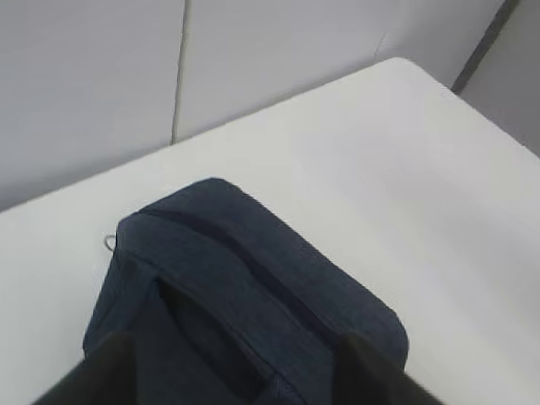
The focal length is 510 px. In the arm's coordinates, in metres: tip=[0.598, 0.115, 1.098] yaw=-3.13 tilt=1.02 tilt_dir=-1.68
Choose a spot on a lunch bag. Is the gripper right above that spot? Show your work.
Lunch bag: at (246, 300)
Going straight down, the gripper lands: below the picture
Error right in the picture ≈ 0.037 m
Error up in the picture ≈ 0.107 m
Picture right, in the arm's axes = (cos(yaw), sin(yaw)) = (cos(-3.13), sin(-3.13)) = (-1.000, -0.012)
Picture up, in the arm's axes = (-sin(yaw), cos(yaw)) = (0.012, -1.000)
Move = error right * picture right + error up * picture up = 0.037 * (-1.000, -0.012) + 0.107 * (0.012, -1.000) = (-0.036, -0.107) m
Goal = tip + move = (0.598, 0.115) + (-0.036, -0.107) = (0.562, 0.008) m
Distance to move = sqrt((-0.036)^2 + (-0.107)^2) = 0.113 m
Lined up (within 0.02 m)? 0.113 >= 0.02, so no
